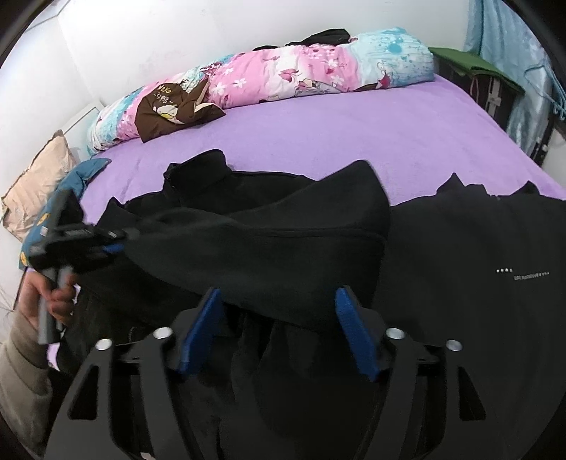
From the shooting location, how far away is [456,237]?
140mm

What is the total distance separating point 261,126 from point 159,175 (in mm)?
345

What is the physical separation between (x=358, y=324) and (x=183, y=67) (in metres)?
1.458

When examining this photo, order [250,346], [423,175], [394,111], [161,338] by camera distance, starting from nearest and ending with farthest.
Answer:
[161,338] < [250,346] < [423,175] < [394,111]

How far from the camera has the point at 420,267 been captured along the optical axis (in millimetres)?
149

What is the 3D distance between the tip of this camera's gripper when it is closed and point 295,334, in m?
0.074

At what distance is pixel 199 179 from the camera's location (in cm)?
40.6

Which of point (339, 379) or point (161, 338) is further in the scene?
point (339, 379)

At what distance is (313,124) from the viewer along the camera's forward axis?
20.92 inches

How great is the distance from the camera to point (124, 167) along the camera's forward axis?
27.82 inches

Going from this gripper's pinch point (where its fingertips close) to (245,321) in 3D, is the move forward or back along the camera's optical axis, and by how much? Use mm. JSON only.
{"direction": "forward", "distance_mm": 94}

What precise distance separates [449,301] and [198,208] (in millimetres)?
409

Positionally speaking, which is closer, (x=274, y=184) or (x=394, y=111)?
(x=274, y=184)

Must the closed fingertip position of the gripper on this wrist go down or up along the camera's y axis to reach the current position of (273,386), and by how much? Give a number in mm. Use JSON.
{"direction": "down", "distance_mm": 95}

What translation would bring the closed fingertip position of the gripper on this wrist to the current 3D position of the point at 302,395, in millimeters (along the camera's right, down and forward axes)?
(19, 93, 15)

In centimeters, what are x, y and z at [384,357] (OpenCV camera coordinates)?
(3.9, 4.4, 6.4)

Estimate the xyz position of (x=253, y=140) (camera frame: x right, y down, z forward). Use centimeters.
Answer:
(-6.6, -26.1, 54.3)

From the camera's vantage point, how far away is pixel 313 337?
17.1 cm

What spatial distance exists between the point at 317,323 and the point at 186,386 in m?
0.219

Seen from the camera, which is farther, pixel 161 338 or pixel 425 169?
pixel 425 169

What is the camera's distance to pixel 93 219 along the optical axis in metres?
0.551

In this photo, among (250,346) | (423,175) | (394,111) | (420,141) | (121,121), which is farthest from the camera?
(121,121)

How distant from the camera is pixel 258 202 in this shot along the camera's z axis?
0.368 metres

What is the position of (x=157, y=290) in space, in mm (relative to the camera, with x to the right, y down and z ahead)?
(-198, 87, 312)

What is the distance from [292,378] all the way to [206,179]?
381mm

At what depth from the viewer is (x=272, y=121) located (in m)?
0.591

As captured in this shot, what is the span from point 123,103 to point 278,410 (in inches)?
57.37
